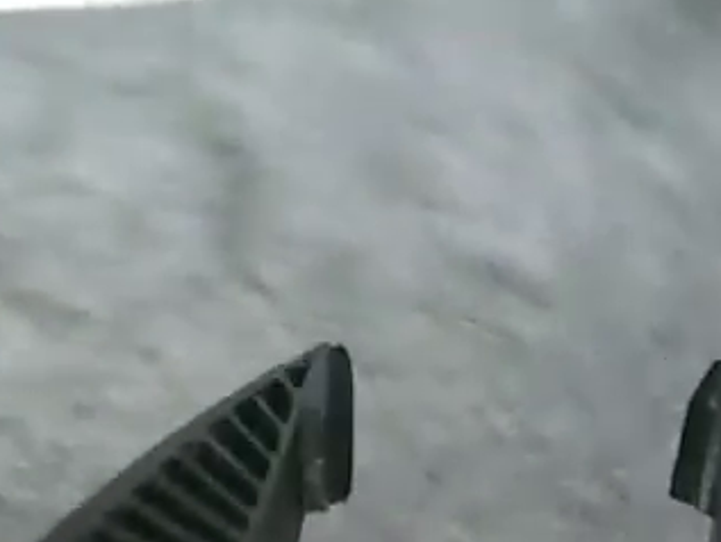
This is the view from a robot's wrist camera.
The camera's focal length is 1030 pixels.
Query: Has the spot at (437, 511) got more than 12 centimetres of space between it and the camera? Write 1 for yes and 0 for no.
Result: 1
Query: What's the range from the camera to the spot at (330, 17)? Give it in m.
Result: Along the camera's viewing axis, the spot at (330, 17) is 0.173 metres out.
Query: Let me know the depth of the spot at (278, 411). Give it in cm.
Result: The range from the camera to the spot at (278, 411) is 12.6 centimetres.
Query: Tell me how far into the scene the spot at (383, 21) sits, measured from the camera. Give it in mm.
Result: The range from the camera to the spot at (383, 21) is 172 millimetres.
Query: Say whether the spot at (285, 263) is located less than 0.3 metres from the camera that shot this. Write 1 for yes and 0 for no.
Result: 1
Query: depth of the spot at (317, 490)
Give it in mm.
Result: Relative to the camera, the spot at (317, 490) sits at a depth of 123 millimetres.
